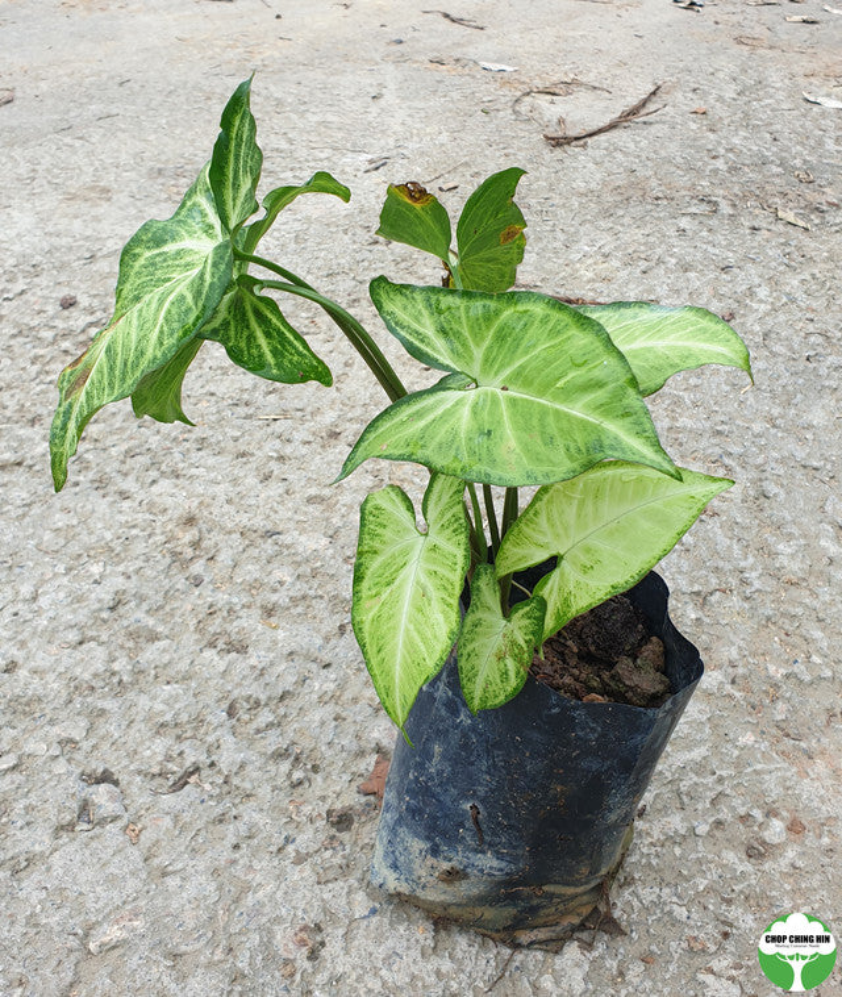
please estimate depth for point <701, 342>
Answer in a sentence.
Answer:
Measured from the camera, point <701, 342> is 0.60 m away.
Is the camera more than 0.39 m away from point <205, 229>?
Answer:
yes
i need the depth for the variegated leaf at <507, 391>
Answer in a sentence.
Answer:
The camera is separated from the variegated leaf at <507, 391> by 0.54 m.
Now find how far the variegated leaf at <507, 391> is from the green stem at <340, 321>. Answer in a sentence.
Answer:
In the real scene, the green stem at <340, 321> and the variegated leaf at <507, 391> are separated by 0.09 m, point to point.
How far is point <525, 336> located from point <511, 393>? Answer in a sentence.
Answer:
The segment joining point <525, 336> and point <511, 393> has a length of 0.02 m.
What's the depth of the green stem at <340, 321> in this frame? Answer in a sentence.
Answer:
From the viewpoint of this photo, the green stem at <340, 321> is 0.60 m away.
